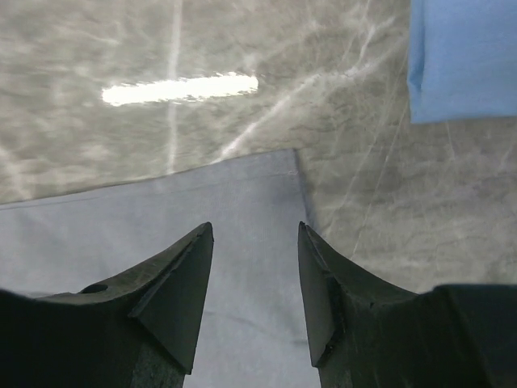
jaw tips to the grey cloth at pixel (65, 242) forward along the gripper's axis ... 3.6 cm
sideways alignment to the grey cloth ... 14.0 cm left
